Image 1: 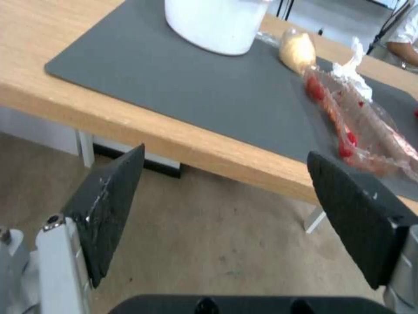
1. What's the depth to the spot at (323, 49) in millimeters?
685
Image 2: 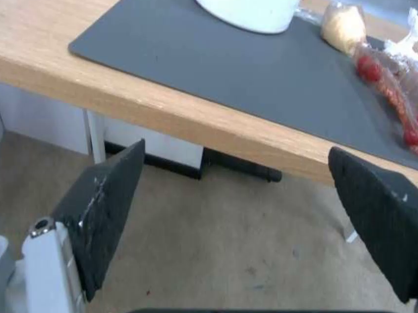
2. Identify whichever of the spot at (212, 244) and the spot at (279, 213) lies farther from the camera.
spot at (279, 213)
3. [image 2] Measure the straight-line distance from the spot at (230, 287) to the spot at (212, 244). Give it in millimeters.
157
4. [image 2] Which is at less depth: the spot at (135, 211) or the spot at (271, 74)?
spot at (271, 74)
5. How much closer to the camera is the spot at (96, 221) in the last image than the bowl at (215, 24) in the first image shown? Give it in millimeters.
289
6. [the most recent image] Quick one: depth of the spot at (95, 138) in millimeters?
1077
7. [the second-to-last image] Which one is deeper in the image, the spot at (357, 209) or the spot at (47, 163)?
spot at (47, 163)
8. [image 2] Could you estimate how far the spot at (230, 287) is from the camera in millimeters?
961
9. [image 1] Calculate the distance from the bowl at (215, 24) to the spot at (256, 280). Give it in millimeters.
922
